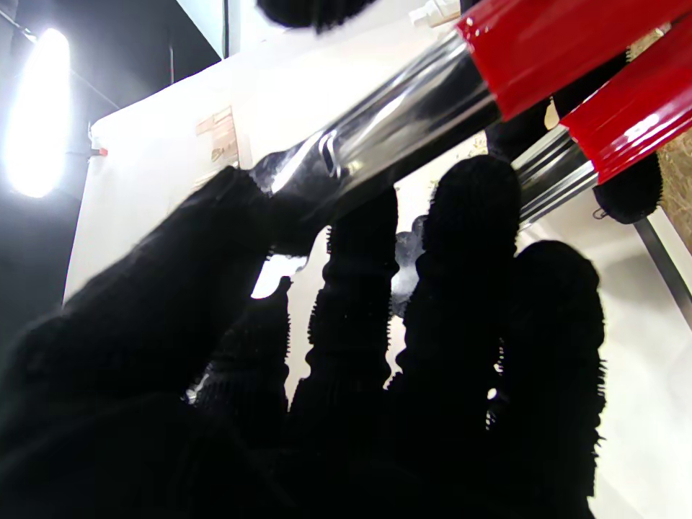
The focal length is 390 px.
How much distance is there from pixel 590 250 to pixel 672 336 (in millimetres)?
144

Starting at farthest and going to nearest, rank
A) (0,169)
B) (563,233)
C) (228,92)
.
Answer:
(0,169) > (228,92) > (563,233)

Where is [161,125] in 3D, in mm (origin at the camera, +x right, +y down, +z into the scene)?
(-544, -394, 1115)

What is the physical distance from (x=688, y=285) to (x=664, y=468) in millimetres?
213

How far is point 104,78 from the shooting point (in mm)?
2821

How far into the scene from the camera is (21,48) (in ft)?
6.424

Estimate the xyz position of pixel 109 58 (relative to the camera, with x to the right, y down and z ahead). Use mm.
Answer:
(-1833, -1559, 2882)

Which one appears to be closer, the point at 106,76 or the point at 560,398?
the point at 560,398

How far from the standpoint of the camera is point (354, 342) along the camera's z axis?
11.6 cm

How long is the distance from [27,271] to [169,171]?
5.540 feet

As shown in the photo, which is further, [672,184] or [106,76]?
[106,76]

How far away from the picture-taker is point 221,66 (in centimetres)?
112.1

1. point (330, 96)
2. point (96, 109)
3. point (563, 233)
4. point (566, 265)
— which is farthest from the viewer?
point (96, 109)

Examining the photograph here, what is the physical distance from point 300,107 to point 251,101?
0.165 metres

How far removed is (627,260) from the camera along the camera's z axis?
0.575m

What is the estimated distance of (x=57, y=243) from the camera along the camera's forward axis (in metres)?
2.208

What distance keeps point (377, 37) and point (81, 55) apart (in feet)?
8.891

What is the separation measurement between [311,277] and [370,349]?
631 mm

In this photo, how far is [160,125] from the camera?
3.669 ft

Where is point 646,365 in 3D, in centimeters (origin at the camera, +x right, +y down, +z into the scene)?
(37.2, 13.2, 52.5)

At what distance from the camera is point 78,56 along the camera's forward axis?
2.582m

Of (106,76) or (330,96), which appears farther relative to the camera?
(106,76)

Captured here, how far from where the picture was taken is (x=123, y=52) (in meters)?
3.009
